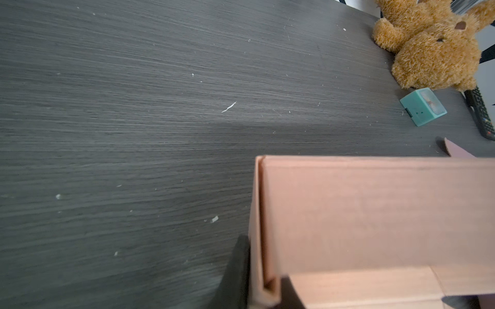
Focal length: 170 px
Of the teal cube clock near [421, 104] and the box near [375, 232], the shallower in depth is the box.
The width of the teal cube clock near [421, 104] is 6 cm.
